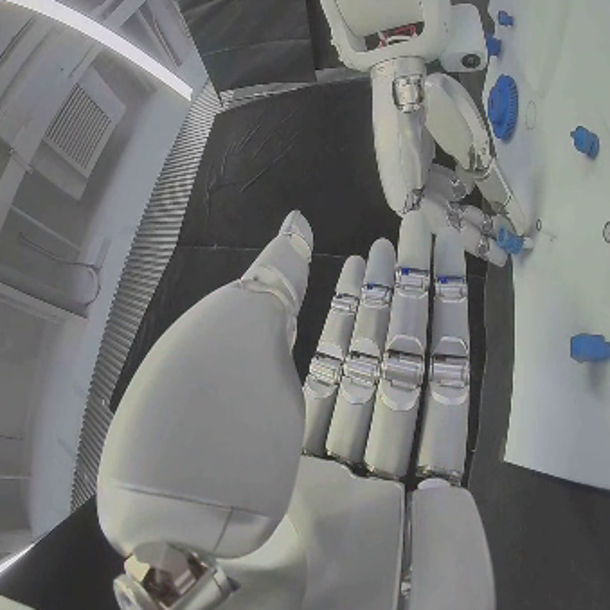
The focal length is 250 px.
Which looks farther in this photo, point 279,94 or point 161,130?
point 161,130

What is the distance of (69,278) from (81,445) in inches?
43.13

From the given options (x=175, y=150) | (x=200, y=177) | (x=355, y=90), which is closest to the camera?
(x=355, y=90)

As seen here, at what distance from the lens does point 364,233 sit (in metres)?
0.798

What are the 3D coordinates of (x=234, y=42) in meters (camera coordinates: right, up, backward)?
(-0.331, 1.112, -0.979)

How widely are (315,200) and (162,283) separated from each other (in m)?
0.840

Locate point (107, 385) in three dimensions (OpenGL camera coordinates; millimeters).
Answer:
(-1210, -399, -1162)

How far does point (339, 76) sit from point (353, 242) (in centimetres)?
81.8

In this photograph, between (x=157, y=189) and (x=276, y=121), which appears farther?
(x=157, y=189)

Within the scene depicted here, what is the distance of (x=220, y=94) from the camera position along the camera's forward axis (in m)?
1.415

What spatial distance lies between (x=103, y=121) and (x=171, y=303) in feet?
5.950

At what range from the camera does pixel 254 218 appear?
1.001 metres

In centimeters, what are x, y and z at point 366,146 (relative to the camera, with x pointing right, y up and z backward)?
(24.8, 49.5, -88.3)

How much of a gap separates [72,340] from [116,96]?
1.838 metres

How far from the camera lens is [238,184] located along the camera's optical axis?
43.13 inches

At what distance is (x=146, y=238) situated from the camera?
54.21 inches

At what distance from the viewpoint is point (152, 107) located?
182.7 centimetres

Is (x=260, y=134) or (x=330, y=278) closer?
(x=330, y=278)

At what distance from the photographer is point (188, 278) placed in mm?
1073

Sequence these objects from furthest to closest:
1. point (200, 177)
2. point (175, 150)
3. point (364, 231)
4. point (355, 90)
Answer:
point (175, 150)
point (200, 177)
point (355, 90)
point (364, 231)

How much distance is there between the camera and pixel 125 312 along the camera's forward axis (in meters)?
1.272

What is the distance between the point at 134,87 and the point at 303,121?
2.079 metres

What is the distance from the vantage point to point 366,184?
83.7 cm
